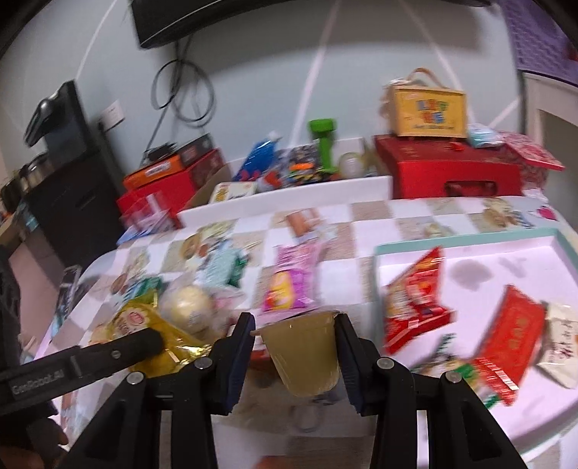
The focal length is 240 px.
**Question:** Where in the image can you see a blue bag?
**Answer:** x=258, y=159

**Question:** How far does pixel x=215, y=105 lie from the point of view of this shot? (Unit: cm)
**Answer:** 59.6 cm.

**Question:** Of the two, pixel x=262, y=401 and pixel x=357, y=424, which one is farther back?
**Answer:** Pixel x=262, y=401.

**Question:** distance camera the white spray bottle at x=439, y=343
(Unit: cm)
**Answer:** Not in view.

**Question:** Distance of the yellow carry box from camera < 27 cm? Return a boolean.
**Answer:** False

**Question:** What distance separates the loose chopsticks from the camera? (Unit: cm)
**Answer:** Loose chopsticks not found.

